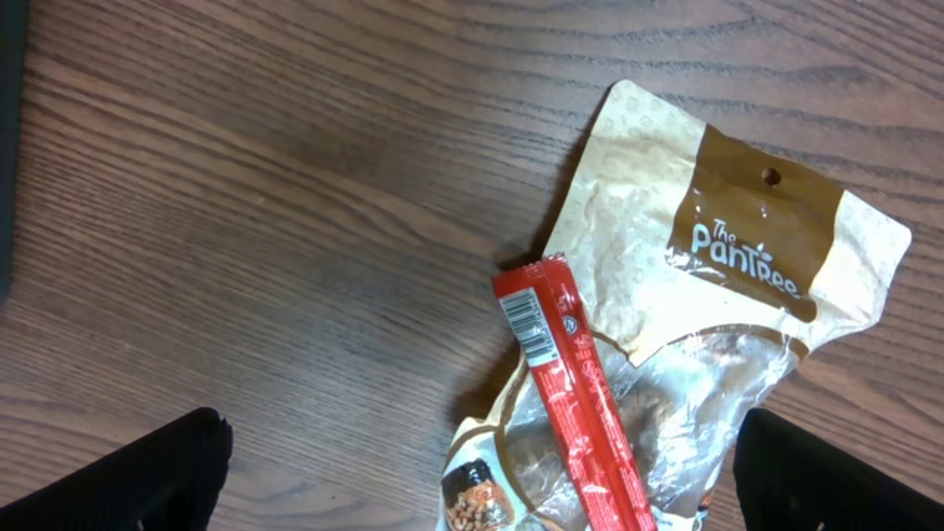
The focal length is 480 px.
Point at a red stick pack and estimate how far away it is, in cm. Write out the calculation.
Position in the image: (536, 289)
Edges: (549, 413), (608, 390)
Size in pixels = sqrt((608 - 549)**2 + (413 - 390)**2) = 63 px
True size ~ 2.7 cm
Distance = focal length * true size / size in pixels = 480 * 2.7 / 63 = 20.6 cm
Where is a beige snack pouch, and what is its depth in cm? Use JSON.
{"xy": [732, 257], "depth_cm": 19.2}
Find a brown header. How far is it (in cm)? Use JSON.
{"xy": [755, 216], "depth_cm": 19.4}
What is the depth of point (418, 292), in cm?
22.2
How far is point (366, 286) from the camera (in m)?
0.221
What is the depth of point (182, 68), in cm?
19.4
